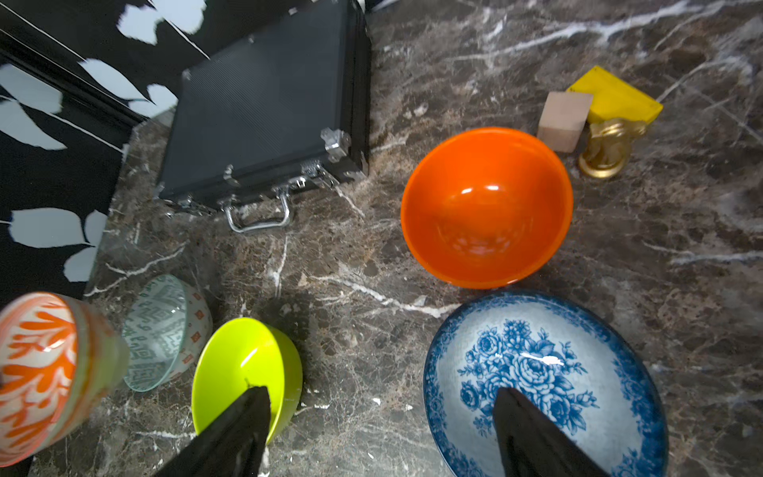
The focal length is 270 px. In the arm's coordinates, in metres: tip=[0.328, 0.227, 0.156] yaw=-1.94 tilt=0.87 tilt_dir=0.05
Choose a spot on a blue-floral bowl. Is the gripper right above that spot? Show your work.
Blue-floral bowl: at (523, 340)
Where the gripper would land: (442, 370)
Gap right in the image ≈ 0.052 m
Gap up in the image ≈ 0.018 m
Image right, in the arm's axes = (cos(yaw), sin(yaw)) = (cos(-1.94), sin(-1.94)) = (-0.361, -0.933)
Image up, in the arm's axes = (-sin(yaw), cos(yaw)) = (0.933, -0.361)
Move = gap right × image right + gap up × image up = 0.052 × (-0.361, -0.933) + 0.018 × (0.933, -0.361) = (-0.002, -0.055) m
Goal = tip + move = (0.328, 0.227) + (-0.002, -0.055) = (0.326, 0.172) m
Length of the move = √((-0.002)² + (-0.055)²) = 0.055 m
Lined up (within 0.02 m)? 0.055 ≥ 0.02, so no
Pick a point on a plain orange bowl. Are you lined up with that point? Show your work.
Plain orange bowl: at (486, 211)
Where the gripper would land: (442, 370)
Gap right in the image ≈ 0.038 m
Gap up in the image ≈ 0.112 m
Image right, in the arm's axes = (cos(yaw), sin(yaw)) = (cos(-1.94), sin(-1.94)) = (-0.361, -0.933)
Image up, in the arm's axes = (-sin(yaw), cos(yaw)) = (0.933, -0.361)
Move = gap right × image right + gap up × image up = 0.038 × (-0.361, -0.933) + 0.112 × (0.933, -0.361) = (0.091, -0.076) m
Goal = tip + move = (0.328, 0.227) + (0.091, -0.076) = (0.419, 0.151) m
Length of the move = √(0.091² + (-0.076)²) = 0.119 m
Lined up (within 0.02 m)? 0.119 ≥ 0.02, so no
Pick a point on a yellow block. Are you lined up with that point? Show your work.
Yellow block: at (618, 100)
Where the gripper would land: (442, 370)
Gap right in the image ≈ 0.140 m
Gap up in the image ≈ 0.184 m
Image right, in the arm's axes = (cos(yaw), sin(yaw)) = (cos(-1.94), sin(-1.94)) = (-0.361, -0.933)
Image up, in the arm's axes = (-sin(yaw), cos(yaw)) = (0.933, -0.361)
Move = gap right × image right + gap up × image up = 0.140 × (-0.361, -0.933) + 0.184 × (0.933, -0.361) = (0.121, -0.197) m
Goal = tip + move = (0.328, 0.227) + (0.121, -0.197) = (0.449, 0.030) m
Length of the move = √(0.121² + (-0.197)²) = 0.231 m
Lined up (within 0.02 m)? 0.231 ≥ 0.02, so no
